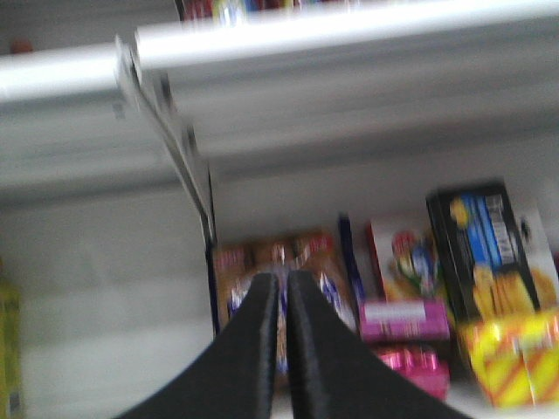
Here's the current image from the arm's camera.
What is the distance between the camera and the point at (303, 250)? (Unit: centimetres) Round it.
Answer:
57
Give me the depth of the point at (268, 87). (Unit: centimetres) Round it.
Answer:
38
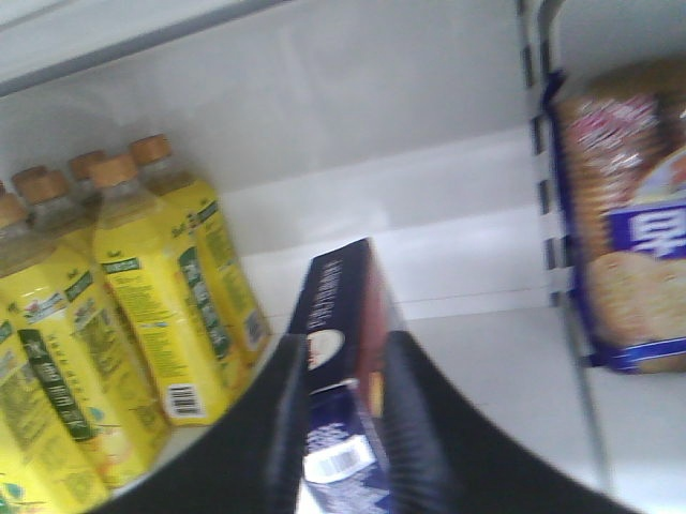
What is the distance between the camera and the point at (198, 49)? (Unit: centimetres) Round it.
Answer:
42
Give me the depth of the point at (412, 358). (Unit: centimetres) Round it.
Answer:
10
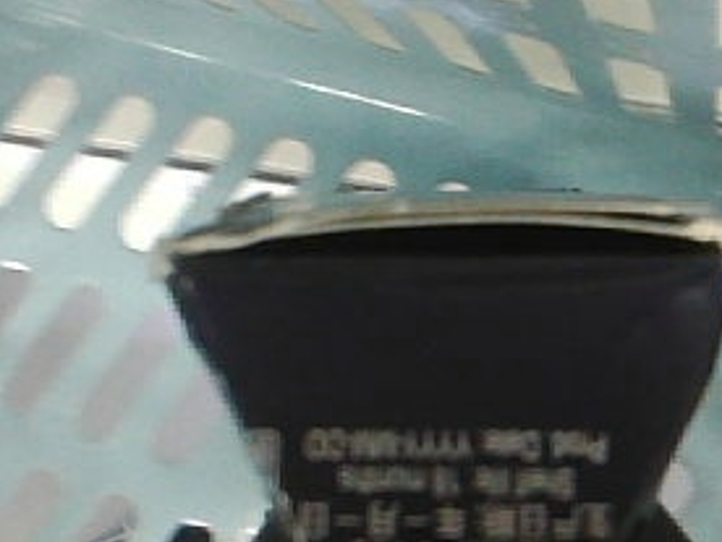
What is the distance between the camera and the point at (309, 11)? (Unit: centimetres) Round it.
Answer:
25
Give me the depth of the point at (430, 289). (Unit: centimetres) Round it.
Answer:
9
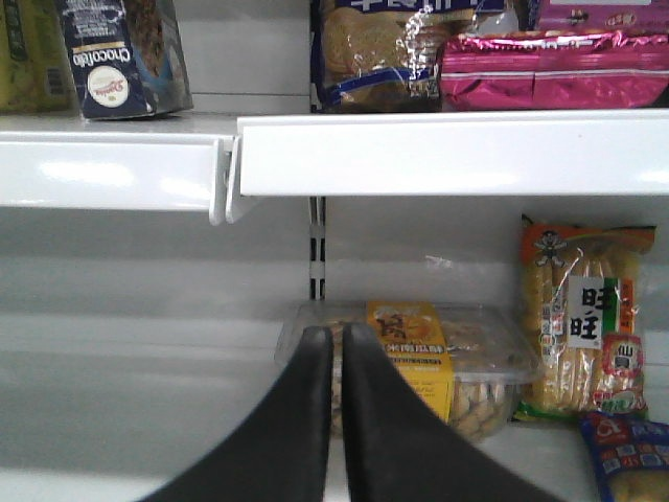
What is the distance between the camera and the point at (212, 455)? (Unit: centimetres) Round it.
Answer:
7
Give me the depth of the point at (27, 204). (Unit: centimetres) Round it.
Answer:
22
